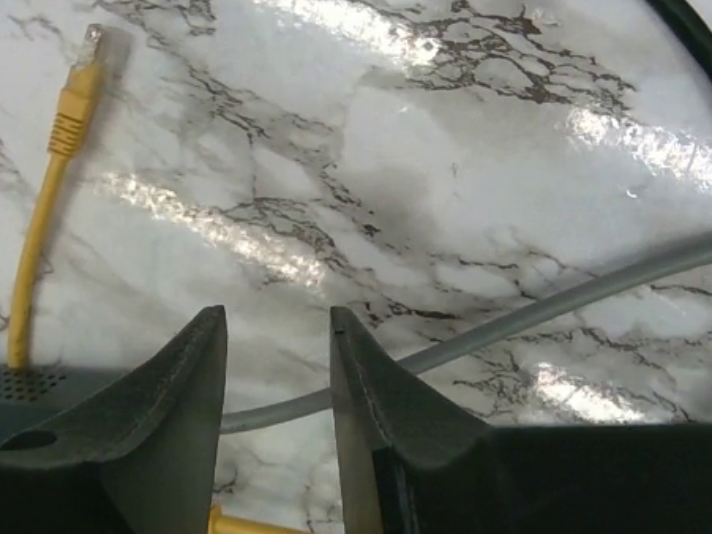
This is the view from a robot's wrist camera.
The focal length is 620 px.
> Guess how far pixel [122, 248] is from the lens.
20.6cm.
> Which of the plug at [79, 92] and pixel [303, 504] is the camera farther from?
Pixel [303, 504].
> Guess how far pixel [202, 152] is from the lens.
19.2cm.
